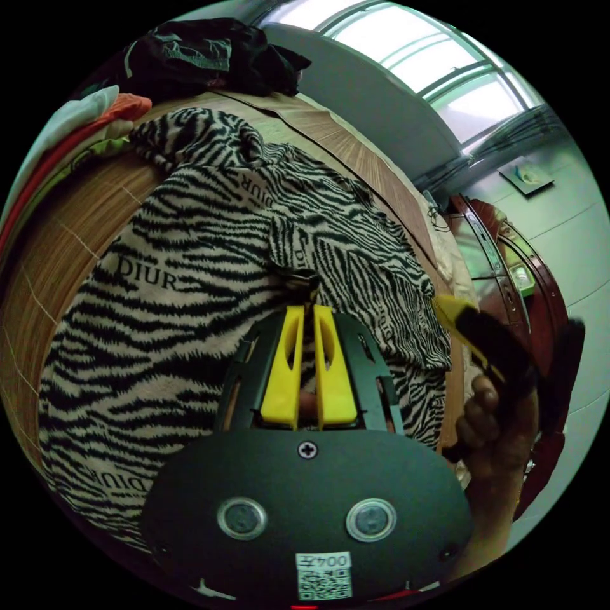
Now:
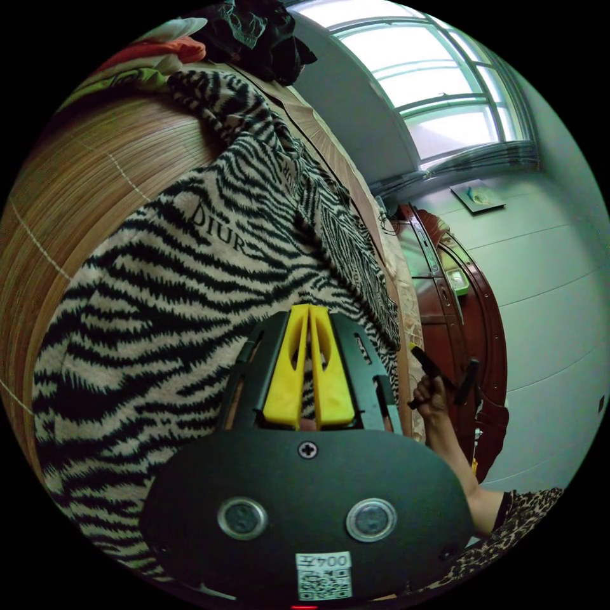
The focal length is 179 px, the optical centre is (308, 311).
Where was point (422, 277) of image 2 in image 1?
[485, 278]
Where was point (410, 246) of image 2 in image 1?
[468, 242]
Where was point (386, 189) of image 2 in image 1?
[433, 181]
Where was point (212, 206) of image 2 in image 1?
[138, 254]
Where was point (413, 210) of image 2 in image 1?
[466, 201]
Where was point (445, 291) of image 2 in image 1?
[509, 292]
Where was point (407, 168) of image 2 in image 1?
[450, 155]
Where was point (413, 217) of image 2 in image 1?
[466, 209]
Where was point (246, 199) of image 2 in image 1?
[182, 232]
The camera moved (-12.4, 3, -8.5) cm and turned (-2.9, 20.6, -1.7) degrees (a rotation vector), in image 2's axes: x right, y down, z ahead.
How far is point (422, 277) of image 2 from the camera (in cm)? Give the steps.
Same point in image 1: (485, 278)
Lens distortion: too large to triangulate
Estimated depth ≈ 149.3 cm
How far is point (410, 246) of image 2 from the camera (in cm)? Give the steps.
Same point in image 1: (468, 242)
Lens distortion: too large to triangulate
Estimated depth ≈ 173.2 cm
